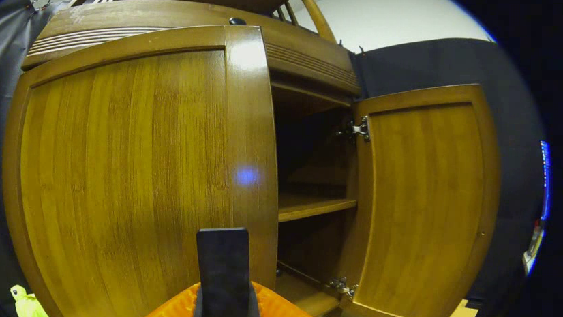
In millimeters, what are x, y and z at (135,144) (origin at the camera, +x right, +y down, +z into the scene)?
(-103, -15, 131)

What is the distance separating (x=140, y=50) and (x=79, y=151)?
10.5 centimetres

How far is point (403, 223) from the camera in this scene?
1.073 feet

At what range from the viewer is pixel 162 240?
0.131 m

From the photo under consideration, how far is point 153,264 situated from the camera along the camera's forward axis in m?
0.126

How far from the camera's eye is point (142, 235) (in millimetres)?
127

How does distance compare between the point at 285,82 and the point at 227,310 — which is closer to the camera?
the point at 227,310

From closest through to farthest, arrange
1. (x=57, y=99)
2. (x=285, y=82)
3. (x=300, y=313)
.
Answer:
(x=300, y=313) → (x=57, y=99) → (x=285, y=82)

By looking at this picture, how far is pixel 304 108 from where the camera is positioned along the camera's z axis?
40.6 centimetres

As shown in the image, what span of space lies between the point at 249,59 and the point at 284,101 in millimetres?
206

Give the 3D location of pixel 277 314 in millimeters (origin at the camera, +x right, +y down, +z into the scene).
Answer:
(4, 87, 84)

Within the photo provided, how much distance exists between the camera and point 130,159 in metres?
0.129

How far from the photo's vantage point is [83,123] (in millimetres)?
117

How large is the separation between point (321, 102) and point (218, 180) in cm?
28.1

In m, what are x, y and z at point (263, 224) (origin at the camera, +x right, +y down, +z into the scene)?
(-0.012, 0.053, 0.149)

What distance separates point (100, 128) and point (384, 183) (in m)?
0.405

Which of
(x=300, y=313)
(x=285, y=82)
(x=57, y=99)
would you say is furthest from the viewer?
(x=285, y=82)

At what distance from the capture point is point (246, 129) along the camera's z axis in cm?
15.3

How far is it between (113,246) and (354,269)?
0.437 m

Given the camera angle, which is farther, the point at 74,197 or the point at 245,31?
the point at 245,31

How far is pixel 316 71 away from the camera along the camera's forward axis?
329mm

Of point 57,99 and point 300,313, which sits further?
point 57,99

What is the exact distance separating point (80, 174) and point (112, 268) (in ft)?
0.309
